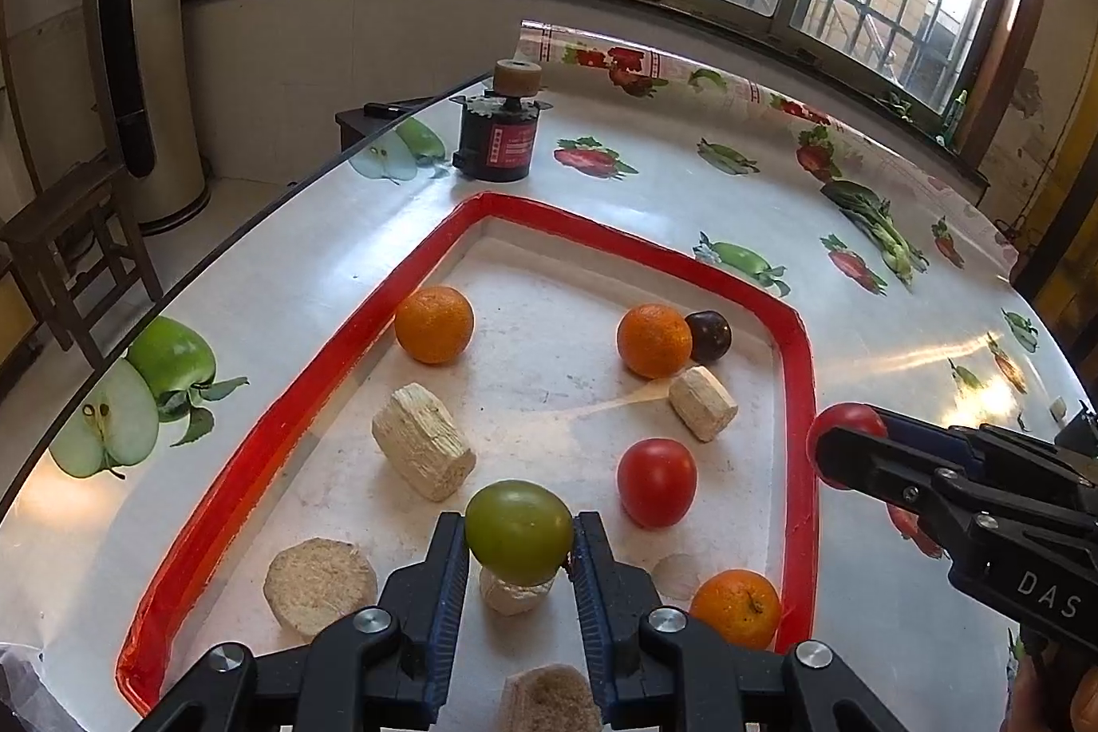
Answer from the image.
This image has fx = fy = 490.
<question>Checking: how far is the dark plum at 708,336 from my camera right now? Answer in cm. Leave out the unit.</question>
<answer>23.7</answer>
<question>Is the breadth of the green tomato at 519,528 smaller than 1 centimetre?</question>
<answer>No</answer>
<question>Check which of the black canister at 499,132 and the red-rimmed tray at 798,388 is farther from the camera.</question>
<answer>black canister</answer>
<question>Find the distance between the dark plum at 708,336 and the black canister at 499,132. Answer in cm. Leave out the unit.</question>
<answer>20.9</answer>
